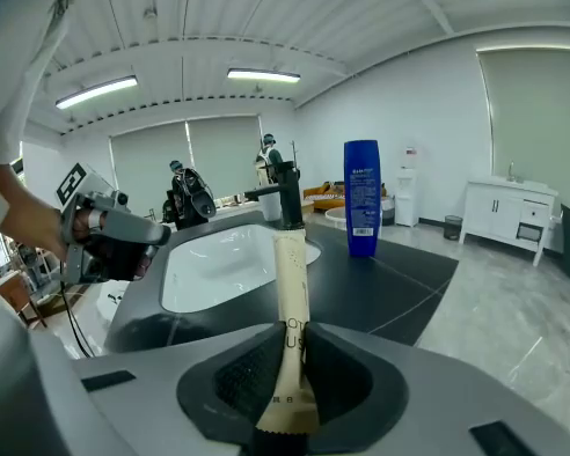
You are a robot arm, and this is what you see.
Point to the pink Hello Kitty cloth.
I can't spot any pink Hello Kitty cloth.

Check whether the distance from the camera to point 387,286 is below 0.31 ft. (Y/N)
N.

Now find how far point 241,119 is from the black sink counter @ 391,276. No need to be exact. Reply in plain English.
Between the black sink counter @ 391,276 and point 241,119, the distance is 16 ft.

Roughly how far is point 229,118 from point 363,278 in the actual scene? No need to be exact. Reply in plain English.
Measured in 3D, the distance from point 229,118 to point 363,278 is 15 ft.

